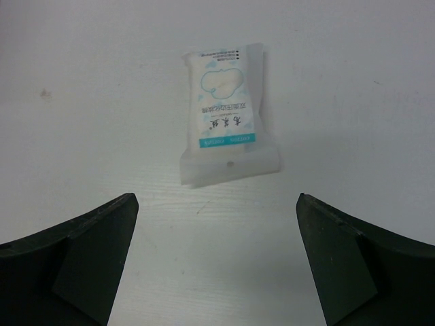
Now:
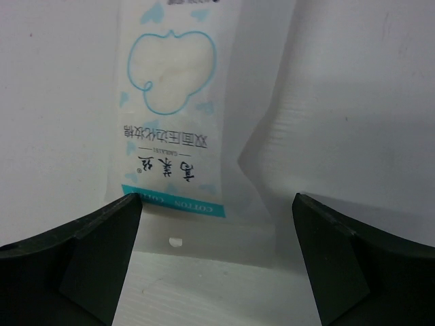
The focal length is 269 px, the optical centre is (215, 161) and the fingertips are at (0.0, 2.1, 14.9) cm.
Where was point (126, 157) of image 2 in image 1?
[203, 123]
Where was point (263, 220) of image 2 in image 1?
[271, 143]
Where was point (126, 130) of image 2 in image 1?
[203, 110]
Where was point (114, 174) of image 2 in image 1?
[194, 135]
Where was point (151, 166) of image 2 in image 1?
[217, 124]
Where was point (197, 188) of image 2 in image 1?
[242, 127]
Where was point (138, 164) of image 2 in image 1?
[210, 125]
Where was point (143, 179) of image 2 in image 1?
[213, 132]
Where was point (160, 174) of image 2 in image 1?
[222, 127]
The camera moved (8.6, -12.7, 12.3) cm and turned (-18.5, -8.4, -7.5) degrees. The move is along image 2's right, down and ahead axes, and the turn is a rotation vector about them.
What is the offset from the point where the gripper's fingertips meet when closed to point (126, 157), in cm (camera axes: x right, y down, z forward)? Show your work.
In image 1: (203, 123)
Lens distortion: small
With the camera's turn undone = (203, 123) rotated by (18.5, 8.4, 7.5) degrees = (255, 28)
Parallax in x = 255 − 126 = 129 px
Pixels from centre = 255 − 215 = 40 px
Depth = (focal length × move right − pixels from centre × move ahead) ÷ parallax = (269 × 8.6 − 40 × 12.3) ÷ 129 = (2313.4 − 492) ÷ 129 = 1821.4 ÷ 129 = 14.1 cm
Right of the camera = (x − centre x) × depth ÷ focal length = (126 − 215) × 14.1 ÷ 269 = -4.7 cm
Down from the camera = (y − centre y) × depth ÷ focal length = (157 − 161) × 14.1 ÷ 269 = -0.2 cm
Offset = (right, down, depth) − fingertips = (-4.7, -0.2, 14.1) − (0.0, 2.1, 14.9) = (-4.7, -2.3, -0.8) cm
Between the fingers? no
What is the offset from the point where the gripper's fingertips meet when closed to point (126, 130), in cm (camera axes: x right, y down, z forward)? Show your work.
In image 1: (203, 110)
Lens distortion: small
With the camera's turn undone = (203, 110) rotated by (18.5, 8.4, 7.5) degrees = (258, 11)
Parallax in x = 258 − 126 = 132 px
Pixels from centre = 258 − 215 = 43 px
Depth = (focal length × move right − pixels from centre × move ahead) ÷ parallax = (269 × 8.6 − 43 × 12.3) ÷ 132 = (2313.4 − 528.9) ÷ 132 = 1784.5 ÷ 132 = 13.5 cm
Right of the camera = (x − centre x) × depth ÷ focal length = (126 − 215) × 13.5 ÷ 269 = -4.5 cm
Down from the camera = (y − centre y) × depth ÷ focal length = (130 − 161) × 13.5 ÷ 269 = -1.6 cm
Offset = (right, down, depth) − fingertips = (-4.5, -1.6, 13.5) − (0.0, 2.1, 14.9) = (-4.5, -3.7, -1.4) cm
Between the fingers? no
